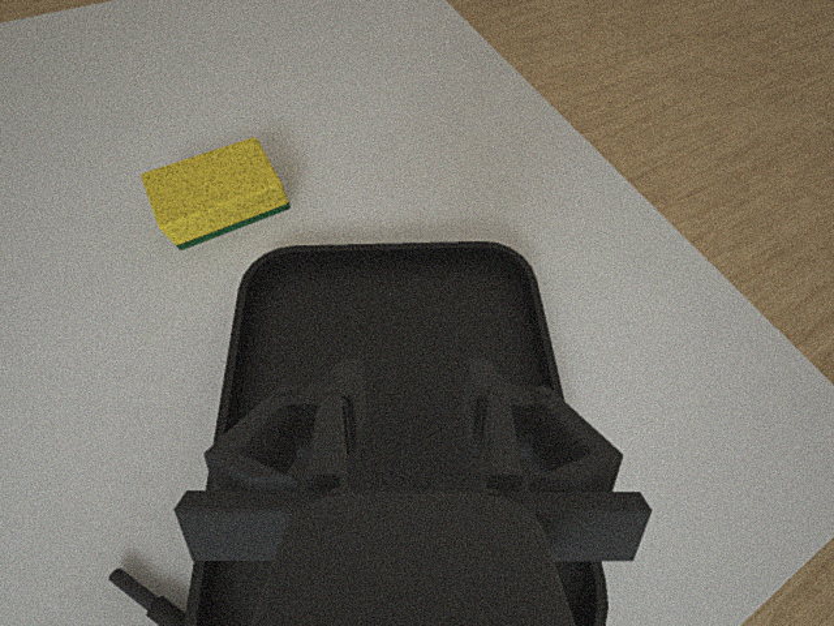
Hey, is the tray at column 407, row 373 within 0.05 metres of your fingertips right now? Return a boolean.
false
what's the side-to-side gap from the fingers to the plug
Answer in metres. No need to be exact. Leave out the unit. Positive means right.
-0.14
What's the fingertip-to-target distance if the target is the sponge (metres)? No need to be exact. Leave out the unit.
0.24
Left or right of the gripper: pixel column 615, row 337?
right
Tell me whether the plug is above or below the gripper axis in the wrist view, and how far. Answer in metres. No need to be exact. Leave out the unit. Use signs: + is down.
0.13
